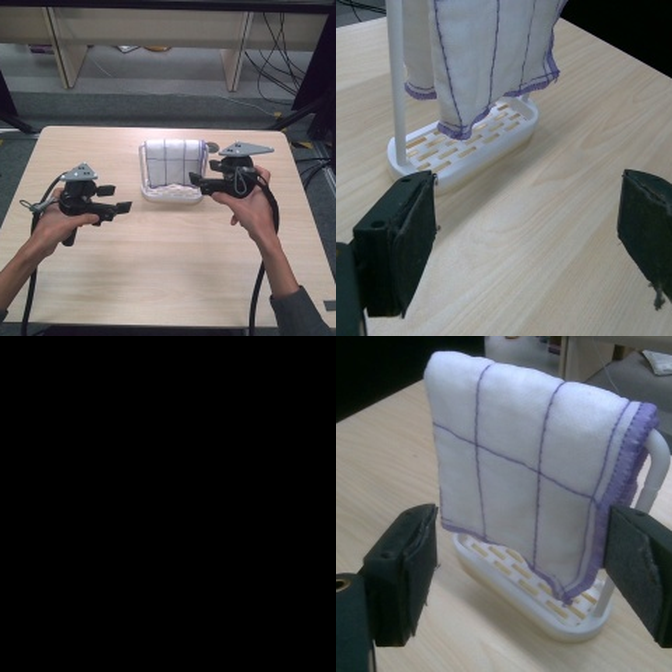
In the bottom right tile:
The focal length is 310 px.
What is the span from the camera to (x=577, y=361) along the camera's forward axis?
167.9cm

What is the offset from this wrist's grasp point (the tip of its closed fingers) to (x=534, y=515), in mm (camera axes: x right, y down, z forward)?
(14, 1, 76)

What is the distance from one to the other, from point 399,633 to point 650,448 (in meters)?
0.120

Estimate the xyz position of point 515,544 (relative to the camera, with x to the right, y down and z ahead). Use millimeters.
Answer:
(8, 28, 215)

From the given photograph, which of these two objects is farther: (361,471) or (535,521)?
(361,471)

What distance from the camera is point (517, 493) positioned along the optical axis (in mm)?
187

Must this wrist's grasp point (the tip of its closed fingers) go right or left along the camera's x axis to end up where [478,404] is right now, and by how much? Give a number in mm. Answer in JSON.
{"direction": "left", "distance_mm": 19}

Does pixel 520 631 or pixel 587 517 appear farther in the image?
pixel 520 631

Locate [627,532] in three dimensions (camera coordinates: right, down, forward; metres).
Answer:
(0.036, 0.008, 0.089)

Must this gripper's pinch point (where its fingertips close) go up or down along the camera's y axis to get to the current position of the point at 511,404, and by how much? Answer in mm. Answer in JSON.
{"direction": "up", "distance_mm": 58}

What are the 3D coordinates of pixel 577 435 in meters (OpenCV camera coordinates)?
(0.034, -0.031, 0.142)

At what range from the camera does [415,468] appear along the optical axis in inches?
16.58

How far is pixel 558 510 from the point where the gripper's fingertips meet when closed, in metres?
0.067

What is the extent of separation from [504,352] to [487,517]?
7.579 ft

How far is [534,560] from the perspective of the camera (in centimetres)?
21.4

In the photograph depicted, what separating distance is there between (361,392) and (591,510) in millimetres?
1147

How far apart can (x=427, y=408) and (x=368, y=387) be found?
0.712 meters

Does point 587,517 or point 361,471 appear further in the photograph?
point 361,471

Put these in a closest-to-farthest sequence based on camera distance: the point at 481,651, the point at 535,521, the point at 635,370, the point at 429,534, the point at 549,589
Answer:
the point at 429,534
the point at 535,521
the point at 481,651
the point at 549,589
the point at 635,370

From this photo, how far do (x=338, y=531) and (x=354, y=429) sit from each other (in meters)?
0.222

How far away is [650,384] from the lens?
1.798 metres

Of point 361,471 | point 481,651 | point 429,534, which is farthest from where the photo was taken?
point 361,471

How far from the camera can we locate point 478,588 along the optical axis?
293 millimetres

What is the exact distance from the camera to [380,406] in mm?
544

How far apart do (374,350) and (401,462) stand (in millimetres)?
858

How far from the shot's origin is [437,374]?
17.8cm

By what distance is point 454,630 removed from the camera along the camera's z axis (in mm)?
267
